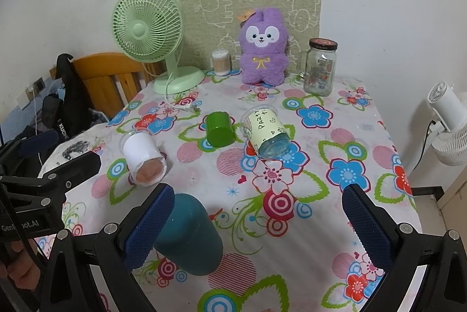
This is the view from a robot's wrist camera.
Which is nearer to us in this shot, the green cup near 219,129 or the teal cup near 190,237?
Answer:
the teal cup
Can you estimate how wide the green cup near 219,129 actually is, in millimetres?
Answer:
48 millimetres
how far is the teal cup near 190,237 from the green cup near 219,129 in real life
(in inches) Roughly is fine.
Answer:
9 inches
